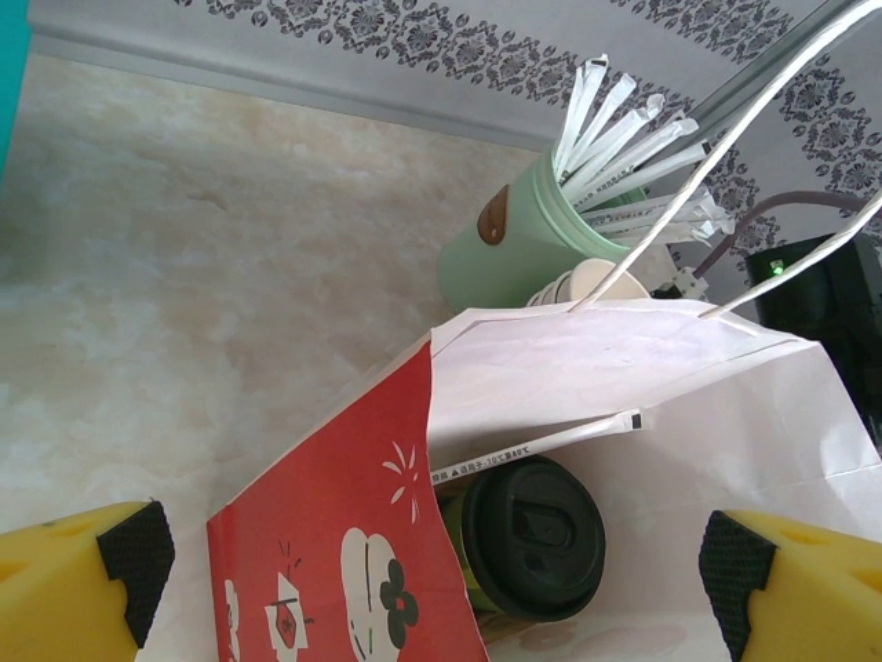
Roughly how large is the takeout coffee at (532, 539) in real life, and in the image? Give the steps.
Actual size ≈ 8.2 cm
Endpoints: (532, 457), (532, 619)
Size in pixels = 619 - 457 = 162 px
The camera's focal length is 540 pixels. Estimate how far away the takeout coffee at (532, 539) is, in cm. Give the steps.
Distance = focal length · actual size / size in pixels = 540 · 8.2 / 162 = 27.3 cm
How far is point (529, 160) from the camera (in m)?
0.65
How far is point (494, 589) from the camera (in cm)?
27.3
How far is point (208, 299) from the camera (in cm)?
37.8
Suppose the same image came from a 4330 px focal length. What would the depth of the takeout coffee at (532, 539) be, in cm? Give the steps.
Distance = focal length · actual size / size in pixels = 4330 · 8.2 / 162 = 219.2 cm
